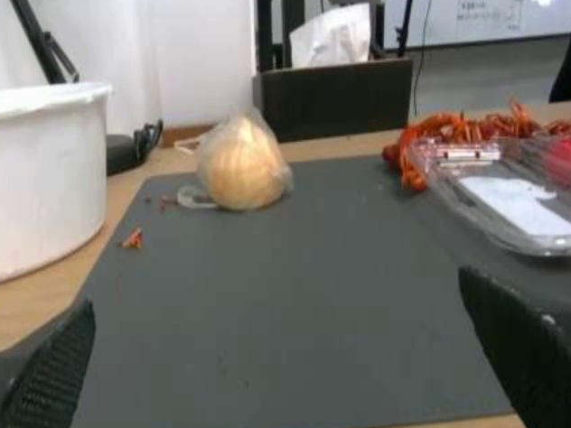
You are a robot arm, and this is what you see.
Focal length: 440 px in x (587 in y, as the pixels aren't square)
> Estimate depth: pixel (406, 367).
roughly 7.7 in
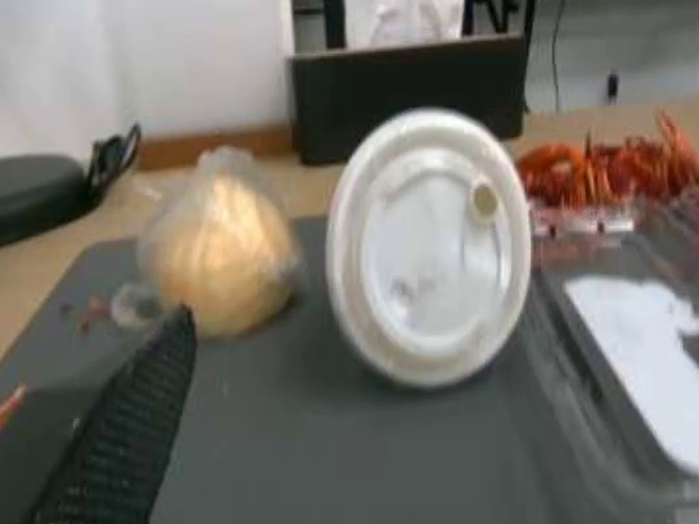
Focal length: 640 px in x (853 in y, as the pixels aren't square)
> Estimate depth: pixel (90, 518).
roughly 3.4 in
